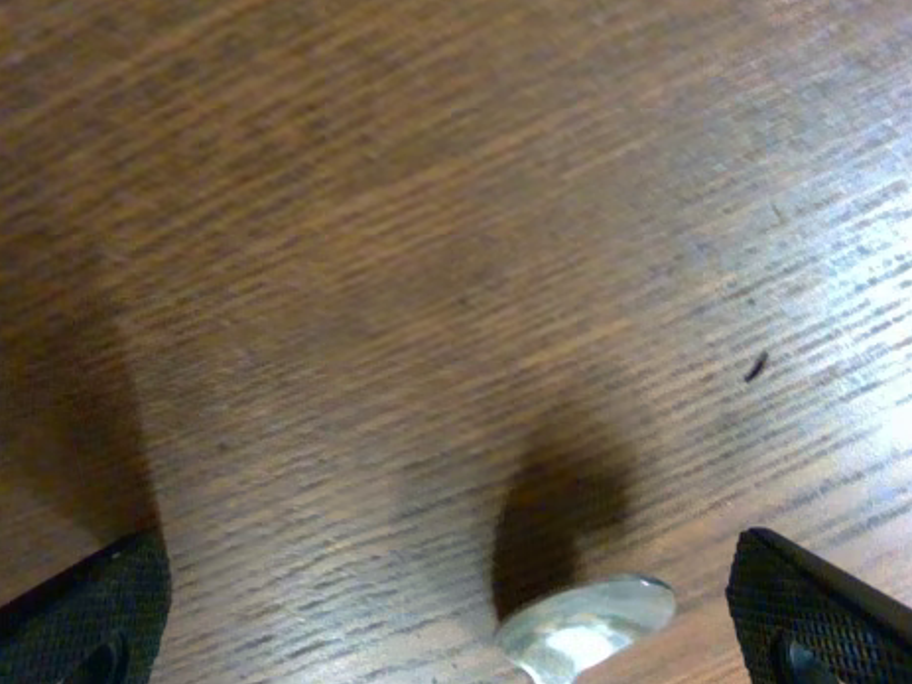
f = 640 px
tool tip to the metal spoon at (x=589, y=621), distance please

roughly 0.029 m

